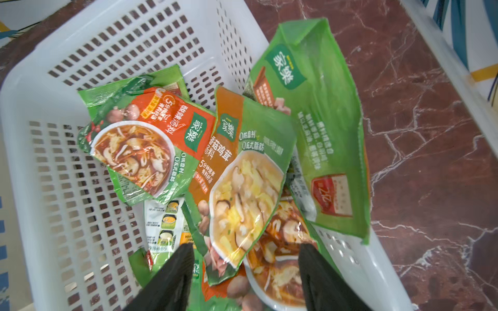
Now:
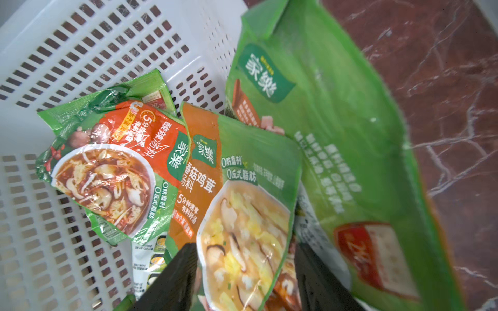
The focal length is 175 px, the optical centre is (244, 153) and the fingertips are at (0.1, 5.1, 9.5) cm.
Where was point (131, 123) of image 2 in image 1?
[156, 105]
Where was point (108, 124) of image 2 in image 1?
[138, 104]
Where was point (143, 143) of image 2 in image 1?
[165, 122]
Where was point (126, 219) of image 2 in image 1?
[151, 182]
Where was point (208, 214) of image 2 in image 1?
[222, 177]
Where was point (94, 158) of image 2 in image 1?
[125, 132]
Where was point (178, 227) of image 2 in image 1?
[196, 185]
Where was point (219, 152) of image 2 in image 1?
[239, 128]
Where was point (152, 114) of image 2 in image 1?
[173, 99]
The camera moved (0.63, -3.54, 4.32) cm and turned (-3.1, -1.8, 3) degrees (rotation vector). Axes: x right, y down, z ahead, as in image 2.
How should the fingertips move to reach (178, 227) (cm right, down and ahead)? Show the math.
Match in image 1: (196, 185)
Lens distortion: small
Without the rotation = (196, 185) rotated by (3.1, 1.8, -3) degrees = (204, 177)
Parallax in y = 177 − 227 = -50 px
Pixels from centre = 177 − 153 = 24 px
Depth = (focal length × move down − pixels from centre × move ahead) ÷ parallax = (175 × (-3.54) − 24 × 4.32) ÷ (-50) = (-619.5 − 103.68) ÷ (-50) = -723.18 ÷ (-50) = 14.5 cm
Right of the camera ≈ -5.5 cm
Down from the camera ≈ 5.8 cm
Offset = (right, down, depth) − fingertips = (-5.5, 5.8, 14.5) − (0.1, 5.1, 9.5) = (-5.6, 0.7, 5.0) cm
Between the fingers? no
